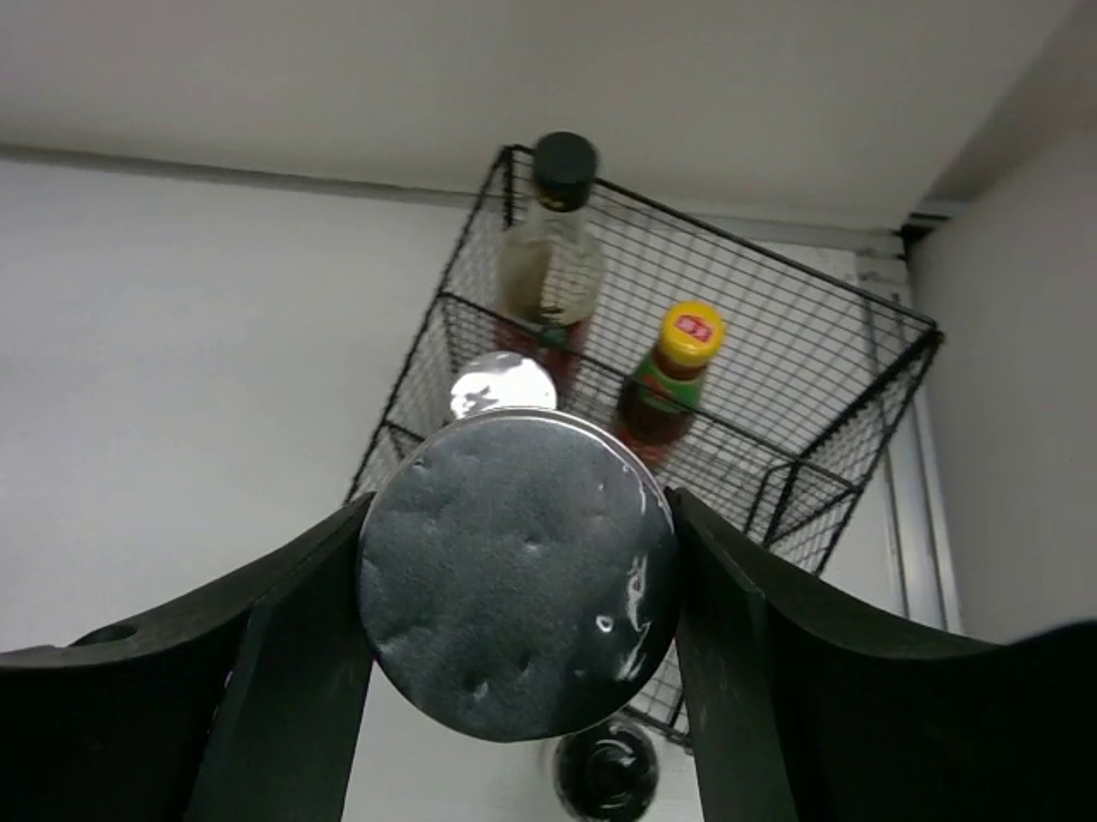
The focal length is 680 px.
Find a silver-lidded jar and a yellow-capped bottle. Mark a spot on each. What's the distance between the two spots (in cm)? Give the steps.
Silver-lidded jar: at (501, 377), depth ≈ 36.8 cm
Yellow-capped bottle: at (660, 398), depth ≈ 37.8 cm
Offset across the image ≈ 8.9 cm
Depth offset = 37.8 − 36.8 = 1.0 cm
Total distance = √(offset across the image² + depth offset²) = √(8.9² + 1.0²) = 9.0 cm
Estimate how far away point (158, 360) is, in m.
0.57
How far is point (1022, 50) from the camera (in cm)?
49.0
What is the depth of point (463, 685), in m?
0.11
